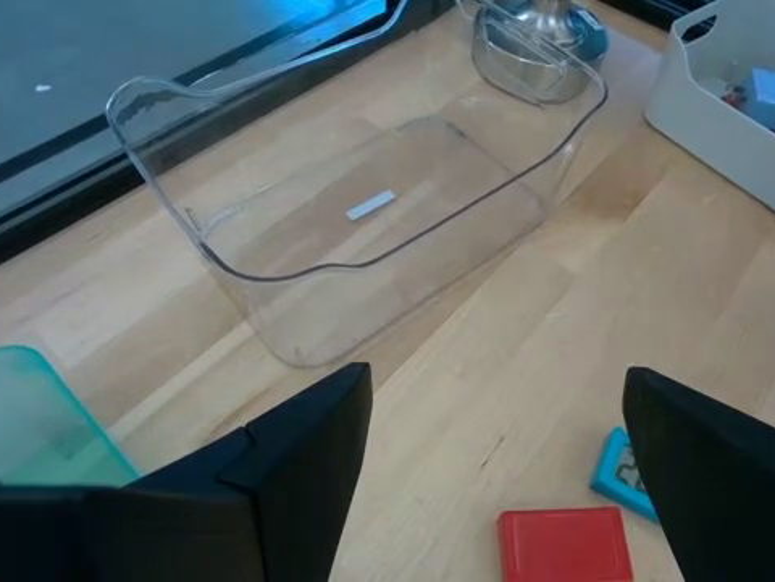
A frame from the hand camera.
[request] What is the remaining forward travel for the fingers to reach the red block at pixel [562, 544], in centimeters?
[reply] 10.2
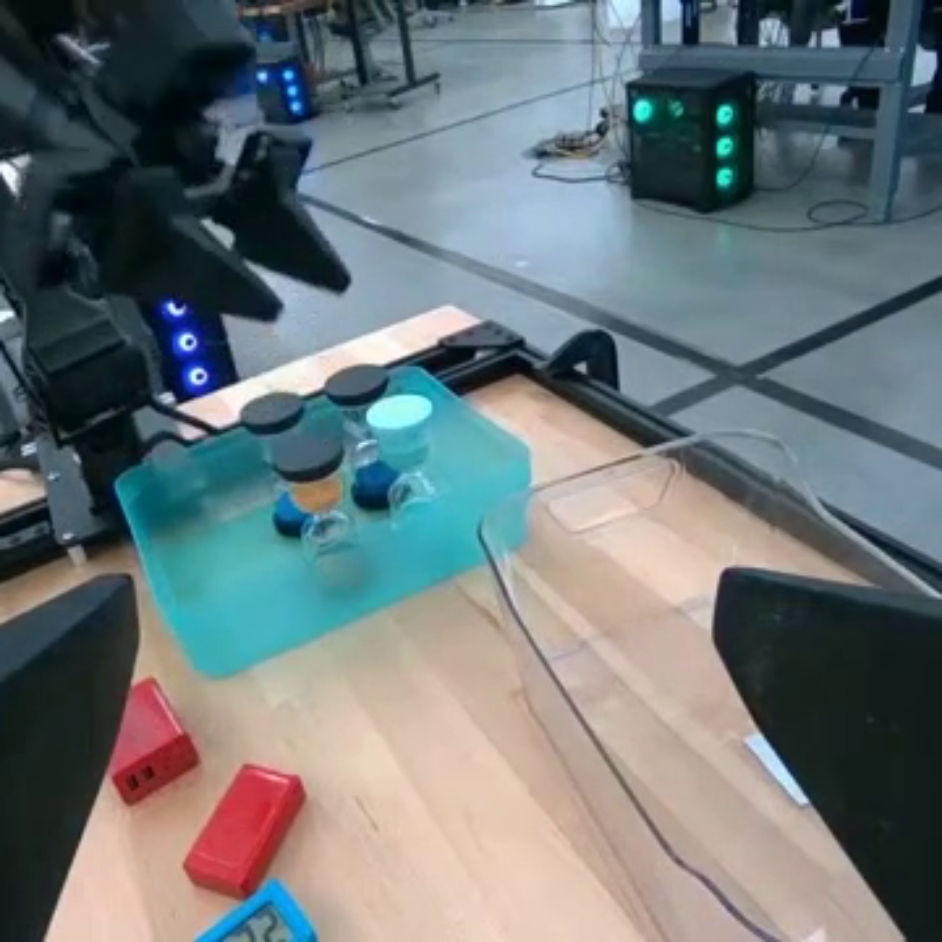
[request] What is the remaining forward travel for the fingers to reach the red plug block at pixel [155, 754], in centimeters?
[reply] 27.5
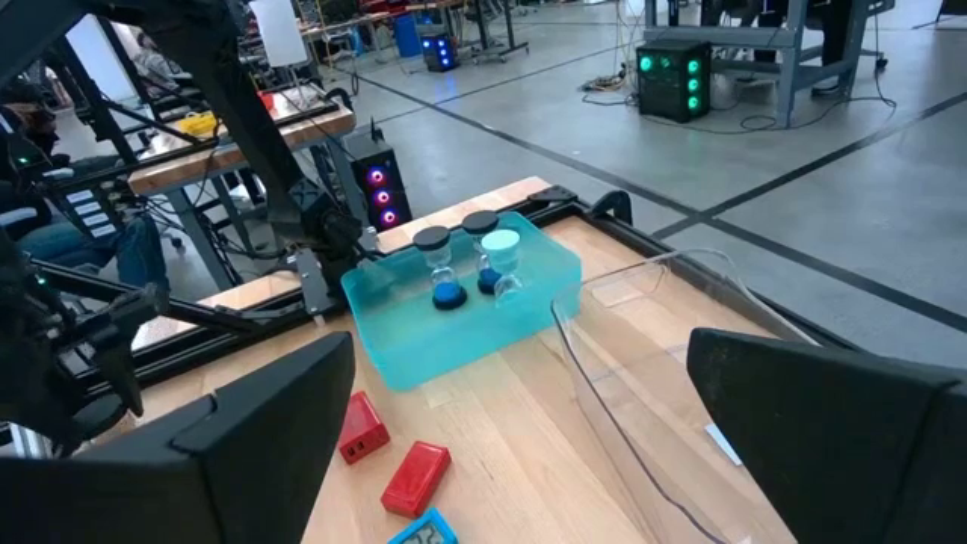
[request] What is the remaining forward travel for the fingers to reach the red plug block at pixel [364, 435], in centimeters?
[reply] 27.5
